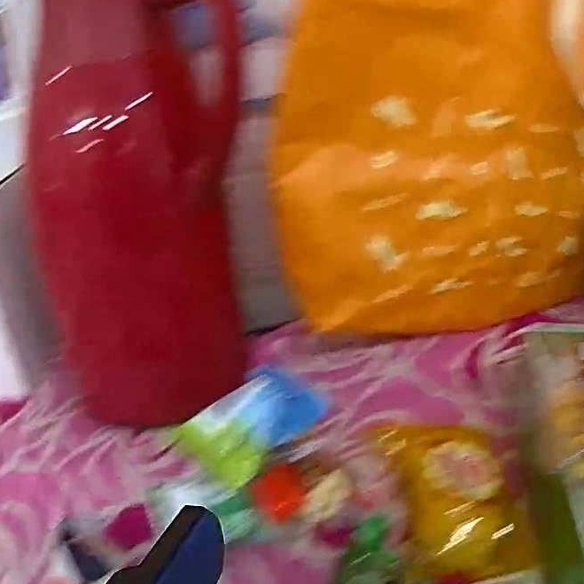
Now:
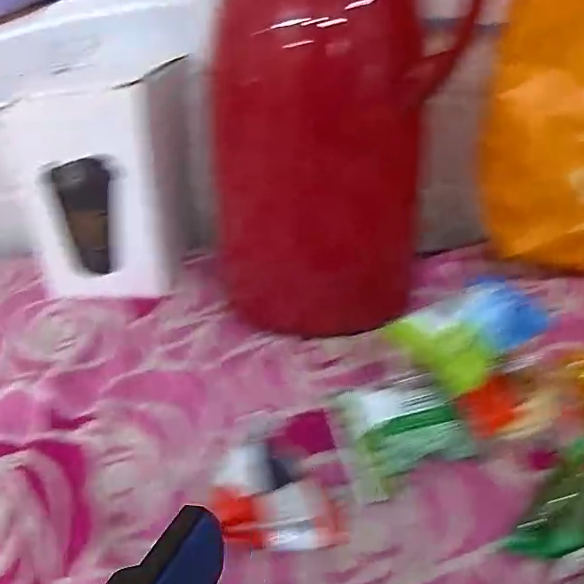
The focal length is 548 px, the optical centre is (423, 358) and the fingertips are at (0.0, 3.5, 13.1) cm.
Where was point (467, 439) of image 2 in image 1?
[263, 526]
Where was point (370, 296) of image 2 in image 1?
[191, 385]
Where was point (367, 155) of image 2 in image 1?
[163, 249]
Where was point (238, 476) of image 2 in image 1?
[58, 573]
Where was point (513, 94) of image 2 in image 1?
[293, 175]
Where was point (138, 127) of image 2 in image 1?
out of view
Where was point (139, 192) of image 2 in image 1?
out of view
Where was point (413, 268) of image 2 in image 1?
[245, 348]
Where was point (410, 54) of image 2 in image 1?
[189, 148]
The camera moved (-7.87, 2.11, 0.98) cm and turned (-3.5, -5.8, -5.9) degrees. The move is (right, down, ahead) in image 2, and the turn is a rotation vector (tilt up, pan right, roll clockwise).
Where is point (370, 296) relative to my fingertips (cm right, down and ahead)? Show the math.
In image 1: (191, 385)
Lens distortion: too large to triangulate
Depth ≈ 32.7 cm
Right of the camera = (x - centre x) × depth / focal length = (370 - 423) × 32.7 / 548 = -3.2 cm
Down from the camera = (y - centre y) × depth / focal length = (296 - 358) × 32.7 / 548 = -3.7 cm
From the fingertips = (right, down, depth) - fingertips = (-3.2, -3.7, 32.7) - (0.0, 3.5, 13.1) = (-3.2, -7.2, 19.6) cm
Is that point where the fingertips would close? no
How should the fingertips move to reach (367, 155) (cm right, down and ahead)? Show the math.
In image 1: (163, 249)
Lens distortion: too large to triangulate
Depth ≈ 27.6 cm
Right of the camera ≈ -3.0 cm
Down from the camera ≈ -10.8 cm
From the fingertips = (right, down, depth) - fingertips = (-3.0, -10.8, 27.6) - (0.0, 3.5, 13.1) = (-3.0, -14.3, 14.5) cm
Is that point where the fingertips would close? no
